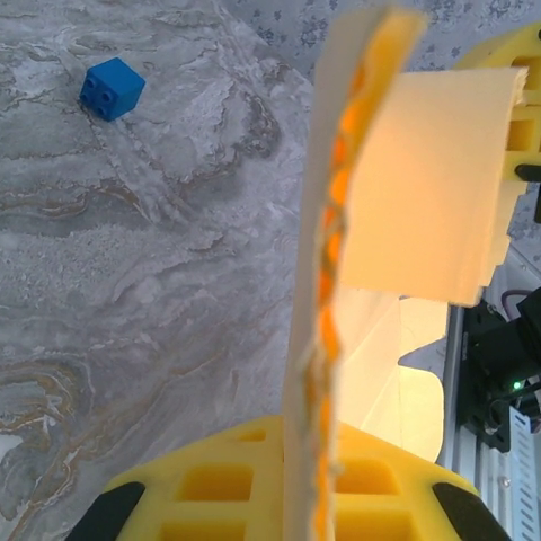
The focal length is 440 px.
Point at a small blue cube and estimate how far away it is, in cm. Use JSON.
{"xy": [113, 85], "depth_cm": 35.8}
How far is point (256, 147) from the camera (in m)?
0.481
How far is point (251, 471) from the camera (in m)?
0.069
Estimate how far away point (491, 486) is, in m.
0.417
